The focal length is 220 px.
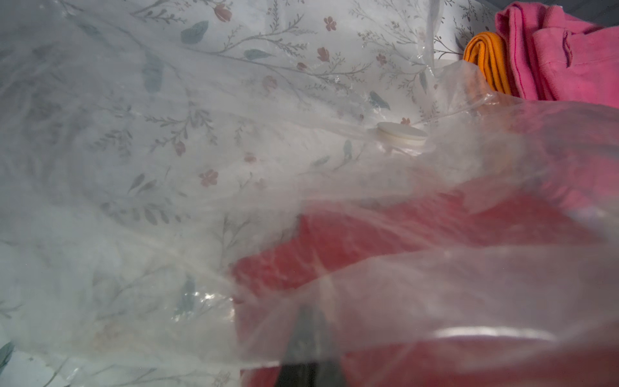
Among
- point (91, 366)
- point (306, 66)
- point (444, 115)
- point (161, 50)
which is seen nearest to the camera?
point (91, 366)

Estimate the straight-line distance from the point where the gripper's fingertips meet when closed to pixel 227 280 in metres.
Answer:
0.111

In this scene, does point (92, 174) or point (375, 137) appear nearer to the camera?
point (92, 174)

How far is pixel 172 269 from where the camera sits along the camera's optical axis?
0.169 meters

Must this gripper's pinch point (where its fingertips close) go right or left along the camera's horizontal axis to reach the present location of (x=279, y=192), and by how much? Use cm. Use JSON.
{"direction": "left", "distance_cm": 2.8}

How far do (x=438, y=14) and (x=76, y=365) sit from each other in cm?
52.5

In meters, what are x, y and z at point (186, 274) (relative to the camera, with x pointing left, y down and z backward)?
(0.097, 0.061, -0.171)

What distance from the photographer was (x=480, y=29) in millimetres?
352

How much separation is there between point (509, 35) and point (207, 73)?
0.361m

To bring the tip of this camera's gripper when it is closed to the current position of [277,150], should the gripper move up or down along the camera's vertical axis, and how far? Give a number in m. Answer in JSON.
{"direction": "up", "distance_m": 0.089}

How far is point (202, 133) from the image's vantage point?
7.39 inches

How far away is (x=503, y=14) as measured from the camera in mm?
279

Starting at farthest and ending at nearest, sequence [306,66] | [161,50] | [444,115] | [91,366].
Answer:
[444,115]
[306,66]
[161,50]
[91,366]

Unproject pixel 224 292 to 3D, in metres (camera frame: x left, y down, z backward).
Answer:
(0.070, 0.077, -0.179)

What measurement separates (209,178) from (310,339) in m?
0.153

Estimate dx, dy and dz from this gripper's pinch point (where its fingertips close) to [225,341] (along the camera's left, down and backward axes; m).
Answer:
(0.068, 0.062, -0.080)

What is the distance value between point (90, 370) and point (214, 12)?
11.20 inches

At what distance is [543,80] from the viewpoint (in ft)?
0.856

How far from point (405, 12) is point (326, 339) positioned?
1.235 feet

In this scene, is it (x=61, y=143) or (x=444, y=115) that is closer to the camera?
(x=61, y=143)

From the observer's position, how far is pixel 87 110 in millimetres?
162

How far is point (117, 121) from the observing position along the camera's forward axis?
16.8 centimetres

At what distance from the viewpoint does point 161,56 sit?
0.602ft

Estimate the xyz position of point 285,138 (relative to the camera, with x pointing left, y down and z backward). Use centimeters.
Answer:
(2.3, -5.1, -21.3)

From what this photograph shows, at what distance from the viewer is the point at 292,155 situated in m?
0.214

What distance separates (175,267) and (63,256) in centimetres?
6.8
